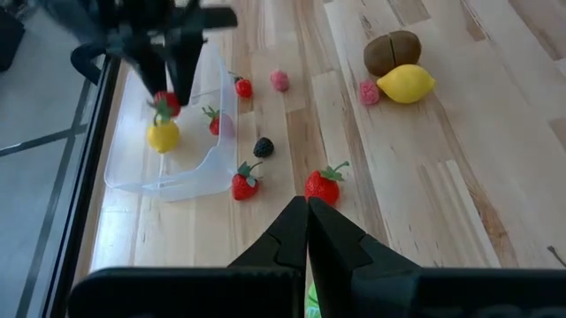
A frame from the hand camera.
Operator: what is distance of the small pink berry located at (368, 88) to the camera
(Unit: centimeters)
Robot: 34.1 centimeters.
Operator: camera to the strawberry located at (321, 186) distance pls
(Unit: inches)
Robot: 11.6 inches.
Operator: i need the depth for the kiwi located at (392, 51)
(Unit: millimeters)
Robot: 328 millimeters.
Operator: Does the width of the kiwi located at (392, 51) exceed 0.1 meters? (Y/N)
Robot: N.
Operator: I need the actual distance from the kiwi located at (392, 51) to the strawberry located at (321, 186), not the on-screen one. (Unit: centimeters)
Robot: 17.9 centimeters.
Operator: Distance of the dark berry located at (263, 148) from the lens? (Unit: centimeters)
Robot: 35.0 centimeters.
